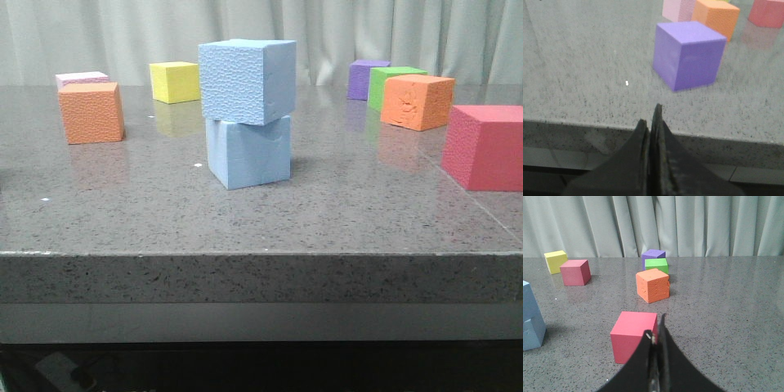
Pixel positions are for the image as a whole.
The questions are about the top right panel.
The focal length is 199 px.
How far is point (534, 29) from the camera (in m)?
0.344
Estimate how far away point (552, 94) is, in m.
0.209
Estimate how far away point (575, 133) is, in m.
0.184
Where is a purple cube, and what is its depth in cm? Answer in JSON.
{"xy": [688, 54], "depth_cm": 20.9}
